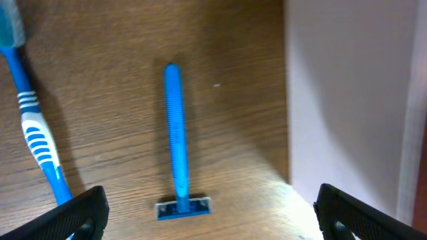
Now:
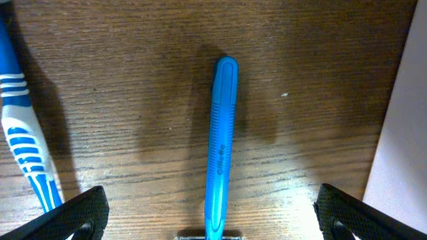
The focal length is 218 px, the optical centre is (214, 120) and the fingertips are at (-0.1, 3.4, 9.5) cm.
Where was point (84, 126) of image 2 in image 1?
[79, 124]
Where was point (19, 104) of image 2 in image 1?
[32, 111]
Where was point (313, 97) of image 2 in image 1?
[236, 85]
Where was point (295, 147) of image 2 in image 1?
[233, 122]
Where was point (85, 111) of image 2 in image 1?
[78, 113]
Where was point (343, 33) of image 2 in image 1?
[246, 40]
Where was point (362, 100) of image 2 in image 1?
[271, 83]
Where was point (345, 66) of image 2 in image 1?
[253, 61]
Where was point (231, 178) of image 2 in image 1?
[190, 153]
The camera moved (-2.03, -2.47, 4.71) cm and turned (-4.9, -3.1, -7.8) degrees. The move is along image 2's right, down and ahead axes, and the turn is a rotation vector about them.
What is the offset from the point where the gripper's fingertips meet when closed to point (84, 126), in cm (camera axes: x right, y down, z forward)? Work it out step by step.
Match in image 1: (79, 124)
Lens distortion: small
Corrected for the turn = (79, 124) rotated by (4.9, 3.1, 7.8) degrees = (96, 88)
Parallax in y = 88 − 126 = -38 px
Pixels from centre = 88 − 120 = -32 px
Depth = (focal length × move down − pixels from centre × move ahead) / parallax = (218 × (-2.47) − (-32) × 4.71) / (-38) = (-538.46 − (-150.72)) / (-38) = -387.74 / (-38) = 10.2 cm
Right of the camera = (x − centre x) × depth / focal length = (84 − 214) × 10.2 / 218 = -6.1 cm
Down from the camera = (y − centre y) × depth / focal length = (126 − 120) × 10.2 / 218 = 0.3 cm
Offset = (right, down, depth) − fingertips = (-6.1, 0.3, 10.2) − (-0.1, 3.4, 9.5) = (-6.0, -3.1, 0.7) cm
Between the fingers? no
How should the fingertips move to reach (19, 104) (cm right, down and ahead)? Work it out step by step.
Match in image 1: (32, 111)
Lens distortion: small
Corrected for the turn = (32, 111) rotated by (4.9, 3.1, 7.8) degrees = (53, 70)
Parallax in x = 53 − 19 = 34 px
Pixels from centre = 53 − 214 = -161 px
Depth = (focal length × move right − pixels from centre × move ahead) / parallax = (218 × (-2.03) − (-161) × 4.71) / 34 = (-442.54 − (-758.31)) / 34 = 315.77 / 34 = 9.3 cm
Right of the camera = (x − centre x) × depth / focal length = (19 − 214) × 9.3 / 218 = -8.3 cm
Down from the camera = (y − centre y) × depth / focal length = (104 − 120) × 9.3 / 218 = -0.7 cm
Offset = (right, down, depth) − fingertips = (-8.3, -0.7, 9.3) − (-0.1, 3.4, 9.5) = (-8.2, -4.1, -0.2) cm
Between the fingers? no
